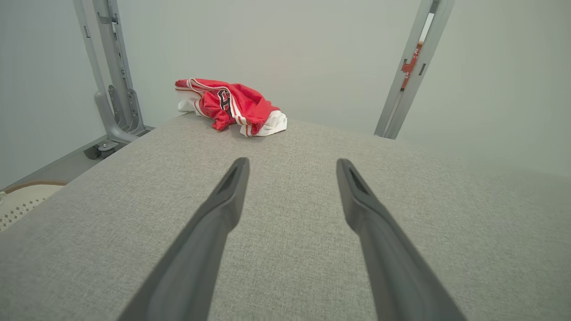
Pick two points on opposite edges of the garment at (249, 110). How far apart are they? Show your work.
True size: about 22.2 cm
Endpoints: (182, 96), (286, 119)
Size in pixels = sqrt((286 - 182)^2 + (119 - 96)^2) = 107 px
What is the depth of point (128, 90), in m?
0.876
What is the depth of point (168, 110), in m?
0.901
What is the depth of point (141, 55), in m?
0.799
